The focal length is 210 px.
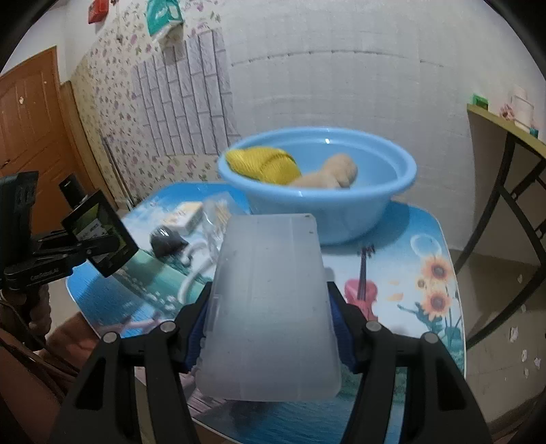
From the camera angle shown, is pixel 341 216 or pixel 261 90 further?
pixel 261 90

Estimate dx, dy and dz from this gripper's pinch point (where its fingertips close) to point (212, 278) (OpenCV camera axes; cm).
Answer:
(-6.6, 1.7, 9.4)

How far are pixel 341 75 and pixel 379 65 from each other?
5.57 inches

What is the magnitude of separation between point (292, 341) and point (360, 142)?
1.073 ft

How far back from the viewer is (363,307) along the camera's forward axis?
0.17 meters

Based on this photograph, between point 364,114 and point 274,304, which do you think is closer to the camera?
point 274,304

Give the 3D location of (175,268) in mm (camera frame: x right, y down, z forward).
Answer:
(-120, 49, 242)

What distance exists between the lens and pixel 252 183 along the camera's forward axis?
0.592ft

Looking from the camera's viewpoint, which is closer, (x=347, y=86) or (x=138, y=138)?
(x=347, y=86)

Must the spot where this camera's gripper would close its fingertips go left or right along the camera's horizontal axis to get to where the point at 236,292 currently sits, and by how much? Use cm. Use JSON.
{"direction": "left", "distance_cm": 1.8}

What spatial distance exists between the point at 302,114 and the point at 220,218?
1.900ft

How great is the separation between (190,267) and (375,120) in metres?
0.70

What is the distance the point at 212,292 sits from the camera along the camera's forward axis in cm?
9.9

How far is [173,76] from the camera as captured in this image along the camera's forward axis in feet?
2.27

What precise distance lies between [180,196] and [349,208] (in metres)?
0.35

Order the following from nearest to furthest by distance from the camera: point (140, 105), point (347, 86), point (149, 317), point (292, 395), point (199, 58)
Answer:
1. point (292, 395)
2. point (149, 317)
3. point (347, 86)
4. point (199, 58)
5. point (140, 105)

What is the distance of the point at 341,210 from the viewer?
186 millimetres

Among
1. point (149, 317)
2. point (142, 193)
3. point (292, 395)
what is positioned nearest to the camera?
point (292, 395)

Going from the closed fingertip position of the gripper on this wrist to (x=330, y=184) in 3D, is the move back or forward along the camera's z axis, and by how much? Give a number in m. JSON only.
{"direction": "forward", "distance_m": 0.067}

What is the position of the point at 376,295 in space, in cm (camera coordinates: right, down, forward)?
(10.4, 6.4, 18.1)

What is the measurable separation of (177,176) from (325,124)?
33.91 inches

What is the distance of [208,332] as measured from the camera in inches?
3.26

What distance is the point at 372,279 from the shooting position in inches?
7.76

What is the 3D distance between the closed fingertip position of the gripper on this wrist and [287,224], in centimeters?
4.1

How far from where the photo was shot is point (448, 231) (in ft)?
2.25

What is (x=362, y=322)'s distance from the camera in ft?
0.24

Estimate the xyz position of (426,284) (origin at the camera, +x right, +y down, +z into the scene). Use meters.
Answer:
(0.169, 0.059, 0.176)
